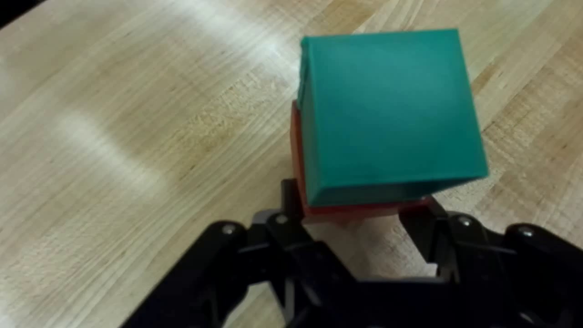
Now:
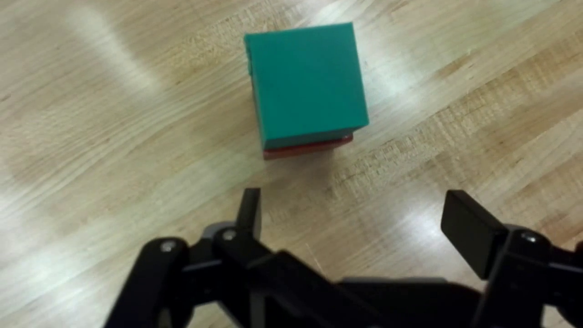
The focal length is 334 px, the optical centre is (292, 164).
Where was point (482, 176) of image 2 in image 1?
[559, 189]
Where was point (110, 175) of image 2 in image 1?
[132, 295]
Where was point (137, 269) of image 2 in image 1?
on the gripper
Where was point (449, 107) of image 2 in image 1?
[494, 122]
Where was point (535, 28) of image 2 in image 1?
[551, 22]
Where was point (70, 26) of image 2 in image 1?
[62, 135]
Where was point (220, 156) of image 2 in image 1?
hidden
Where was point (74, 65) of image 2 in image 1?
[71, 176]
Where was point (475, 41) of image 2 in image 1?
[495, 49]
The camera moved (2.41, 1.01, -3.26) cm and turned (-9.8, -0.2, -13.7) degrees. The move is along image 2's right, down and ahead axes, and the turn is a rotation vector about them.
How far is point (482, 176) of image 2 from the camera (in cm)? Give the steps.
In image 1: (559, 189)
Lens distortion: small
Without the rotation = (559, 189) rotated by (9.8, 0.2, 13.7) degrees = (550, 194)
Parallax in x = 550 - 482 = 68 px
Pixels from centre = 550 - 292 = 258 px
Depth = (focal length × move right - pixels from centre × move ahead) / parallax = (334 × 2.41 - 258 × (-3.26)) / 68 = (804.94 - (-841.08)) / 68 = 1646.02 / 68 = 24.2 cm
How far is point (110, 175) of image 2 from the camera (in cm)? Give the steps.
In image 1: (132, 295)
Lens distortion: small
Without the rotation = (132, 295) rotated by (9.8, 0.2, 13.7) degrees = (121, 194)
Parallax in y = 194 - 175 = 19 px
Pixels from centre = 194 - 164 = 30 px
Depth = (focal length × move down - pixels from centre × move ahead) / parallax = (334 × 1.01 - 30 × (-3.26)) / 19 = (337.34 - (-97.8)) / 19 = 435.14 / 19 = 22.9 cm
